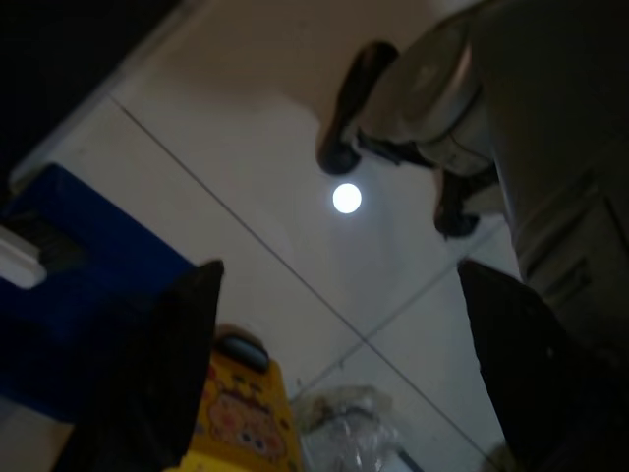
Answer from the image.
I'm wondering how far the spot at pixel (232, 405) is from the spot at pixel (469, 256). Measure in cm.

As the crow flies, the spot at pixel (469, 256) to the spot at pixel (232, 405) is 43.9 centimetres.

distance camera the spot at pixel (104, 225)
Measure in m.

In camera coordinates, the spot at pixel (104, 225) has a depth of 0.547 metres.

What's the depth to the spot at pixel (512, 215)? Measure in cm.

The spot at pixel (512, 215) has a depth from the camera of 15.5 centimetres.

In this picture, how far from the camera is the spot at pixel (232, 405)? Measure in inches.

From the viewpoint of this photo, the spot at pixel (232, 405) is 21.4 inches away.

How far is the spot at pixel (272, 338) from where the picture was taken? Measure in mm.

From where the picture was taken, the spot at pixel (272, 338) is about 662 millimetres away.

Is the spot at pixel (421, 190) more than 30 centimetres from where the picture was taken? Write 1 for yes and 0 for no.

1

